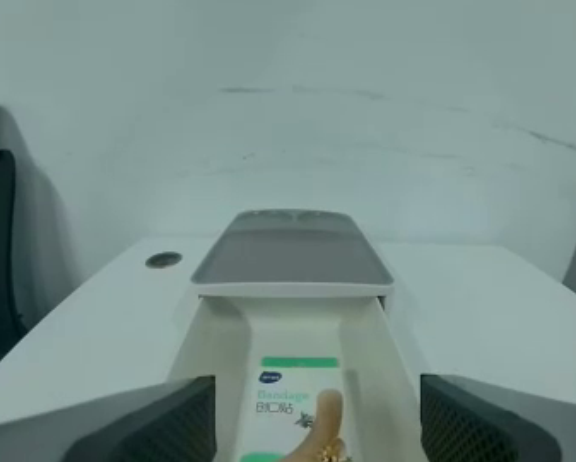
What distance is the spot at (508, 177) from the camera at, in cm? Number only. 50.5
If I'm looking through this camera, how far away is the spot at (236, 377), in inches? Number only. 7.8
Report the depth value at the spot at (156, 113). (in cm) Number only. 50.2
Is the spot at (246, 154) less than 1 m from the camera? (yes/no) yes
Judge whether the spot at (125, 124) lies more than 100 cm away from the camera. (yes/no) no
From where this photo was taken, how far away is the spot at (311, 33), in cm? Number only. 44.2
